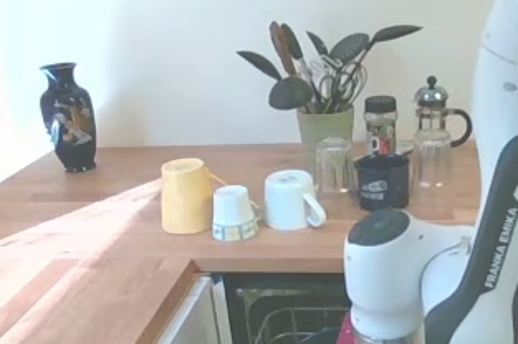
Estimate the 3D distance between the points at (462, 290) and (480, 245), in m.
0.049
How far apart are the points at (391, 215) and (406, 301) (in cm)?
9.6
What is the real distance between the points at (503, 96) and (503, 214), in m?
0.104
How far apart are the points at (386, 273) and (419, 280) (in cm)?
4.9
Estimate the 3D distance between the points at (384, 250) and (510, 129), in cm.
18.8
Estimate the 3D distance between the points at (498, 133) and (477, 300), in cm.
15.8
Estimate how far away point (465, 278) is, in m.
0.623
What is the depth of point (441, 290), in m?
0.671
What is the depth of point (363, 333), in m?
0.764
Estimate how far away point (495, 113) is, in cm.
59.0
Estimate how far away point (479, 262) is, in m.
0.610
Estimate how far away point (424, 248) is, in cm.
71.3
